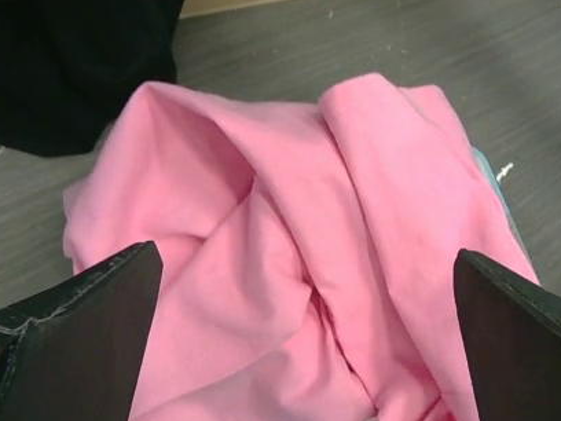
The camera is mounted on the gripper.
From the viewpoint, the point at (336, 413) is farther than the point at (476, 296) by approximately 152 mm.
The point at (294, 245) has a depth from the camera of 276 mm.
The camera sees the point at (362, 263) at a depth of 284 mm.
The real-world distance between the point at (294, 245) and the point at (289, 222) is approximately 13 mm.
